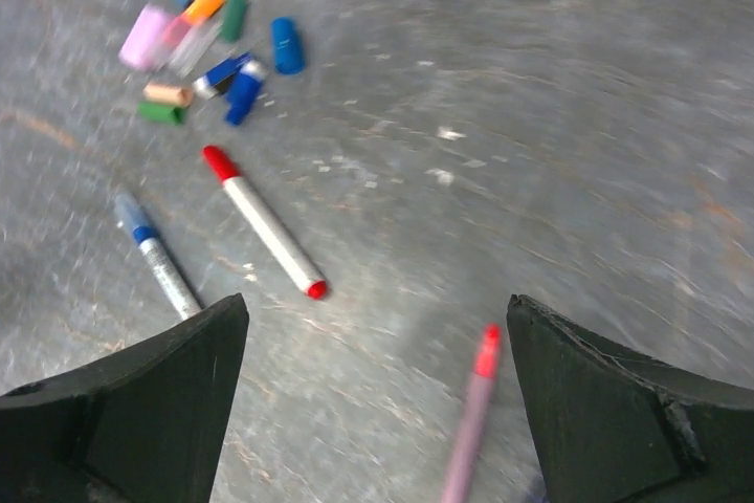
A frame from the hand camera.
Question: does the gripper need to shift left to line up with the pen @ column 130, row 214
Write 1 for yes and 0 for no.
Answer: 1

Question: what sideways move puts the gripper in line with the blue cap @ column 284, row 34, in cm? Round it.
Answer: Left by 6 centimetres

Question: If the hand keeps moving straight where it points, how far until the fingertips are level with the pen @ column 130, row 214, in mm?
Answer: About 126 millimetres

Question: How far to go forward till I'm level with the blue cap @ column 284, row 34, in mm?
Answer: About 195 millimetres

